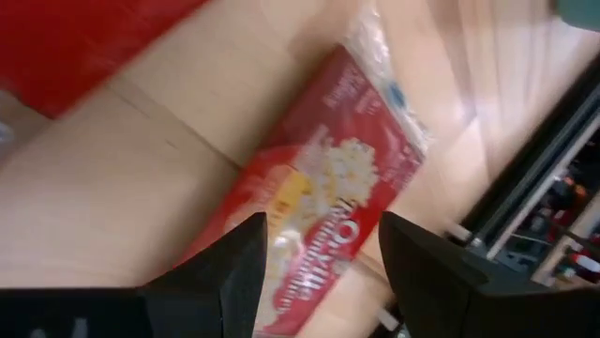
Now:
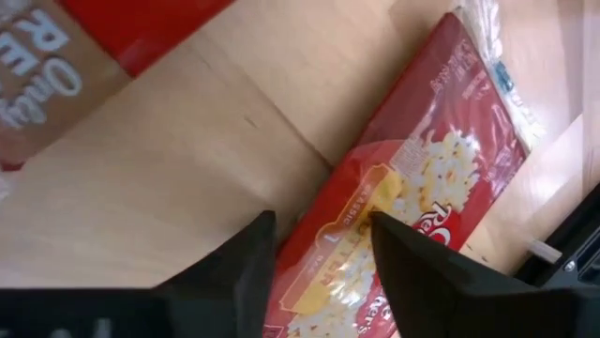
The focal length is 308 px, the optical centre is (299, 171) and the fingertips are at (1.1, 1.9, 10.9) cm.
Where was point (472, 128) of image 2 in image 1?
[367, 136]
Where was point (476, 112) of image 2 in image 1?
[369, 123]
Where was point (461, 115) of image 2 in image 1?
[356, 126]
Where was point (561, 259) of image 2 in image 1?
[470, 238]
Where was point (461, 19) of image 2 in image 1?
[348, 48]
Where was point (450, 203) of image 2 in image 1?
[354, 199]
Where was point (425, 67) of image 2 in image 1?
[319, 87]
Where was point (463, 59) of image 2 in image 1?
[353, 80]
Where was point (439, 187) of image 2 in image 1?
[342, 185]
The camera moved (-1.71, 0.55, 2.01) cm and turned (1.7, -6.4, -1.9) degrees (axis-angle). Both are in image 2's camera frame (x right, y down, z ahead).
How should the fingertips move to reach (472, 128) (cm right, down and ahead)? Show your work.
Same point in image 1: (367, 136)
Lens distortion: small
Without the rotation = (367, 136) rotated by (-1.7, 6.4, 1.9) degrees = (405, 147)
Shift in x = 405 - 472 = -67 px
Pixels from centre = 405 - 299 = 106 px
Depth = (focal length · move right - pixels from centre · move ahead) / shift = (308 · (-1.71) - 106 · 2.01) / (-67) = (-526.68 - 213.06) / (-67) = -739.74 / (-67) = 11.0 cm
Right of the camera = (x - centre x) · depth / focal length = (472 - 299) · 11.0 / 308 = 6.2 cm
Down from the camera = (y - centre y) · depth / focal length = (128 - 171) · 11.0 / 308 = -1.5 cm
Offset = (right, down, depth) - fingertips = (6.2, -1.5, 11.0) - (1.1, 1.9, 10.9) = (5.1, -3.4, 0.1) cm
Would the fingertips close on that exact spot? no
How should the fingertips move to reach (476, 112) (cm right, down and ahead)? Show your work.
Same point in image 1: (369, 123)
Lens distortion: small
Without the rotation = (369, 123) rotated by (-1.7, 6.4, 1.9) degrees = (407, 134)
Shift in x = 407 - 476 = -69 px
Pixels from centre = 407 - 299 = 108 px
Depth = (focal length · move right - pixels from centre · move ahead) / shift = (308 · (-1.71) - 108 · 2.01) / (-69) = (-526.68 - 217.08) / (-69) = -743.76 / (-69) = 10.8 cm
Right of the camera = (x - centre x) · depth / focal length = (476 - 299) · 10.8 / 308 = 6.2 cm
Down from the camera = (y - centre y) · depth / focal length = (112 - 171) · 10.8 / 308 = -2.1 cm
Offset = (right, down, depth) - fingertips = (6.2, -2.1, 10.8) - (1.1, 1.9, 10.9) = (5.1, -4.0, -0.1) cm
Would the fingertips close on that exact spot? no
